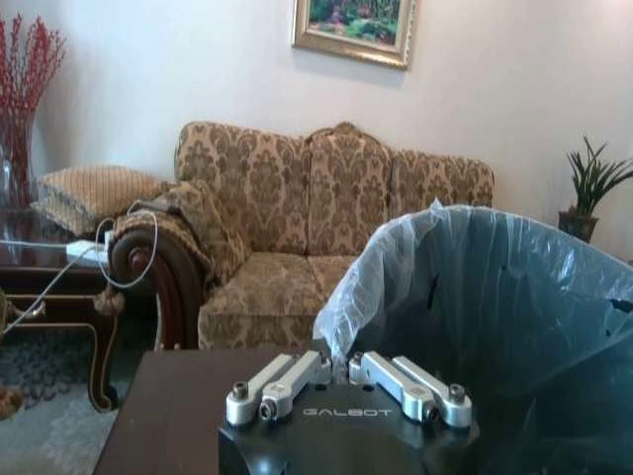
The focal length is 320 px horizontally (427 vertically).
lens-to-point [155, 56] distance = 1.91 m
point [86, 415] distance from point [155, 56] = 1.48 m
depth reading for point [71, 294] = 1.28 m
